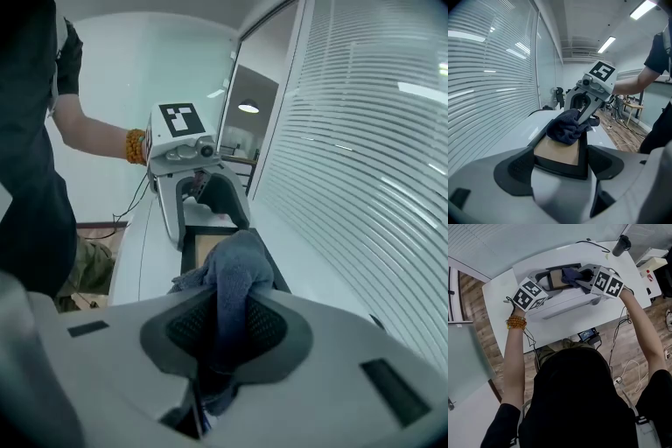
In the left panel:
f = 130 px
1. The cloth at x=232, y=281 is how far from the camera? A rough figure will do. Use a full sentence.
Looking through the camera, the cloth at x=232, y=281 is about 0.10 m away.
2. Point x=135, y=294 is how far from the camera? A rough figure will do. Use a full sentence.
Looking through the camera, point x=135, y=294 is about 0.11 m away.
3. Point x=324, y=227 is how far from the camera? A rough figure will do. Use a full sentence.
Looking through the camera, point x=324, y=227 is about 0.35 m away.
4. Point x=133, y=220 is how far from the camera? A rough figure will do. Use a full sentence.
Looking through the camera, point x=133, y=220 is about 0.19 m away.
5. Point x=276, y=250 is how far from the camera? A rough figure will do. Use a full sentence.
Looking through the camera, point x=276, y=250 is about 0.20 m away.
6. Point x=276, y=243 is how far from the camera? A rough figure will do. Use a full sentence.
Looking through the camera, point x=276, y=243 is about 0.22 m away.
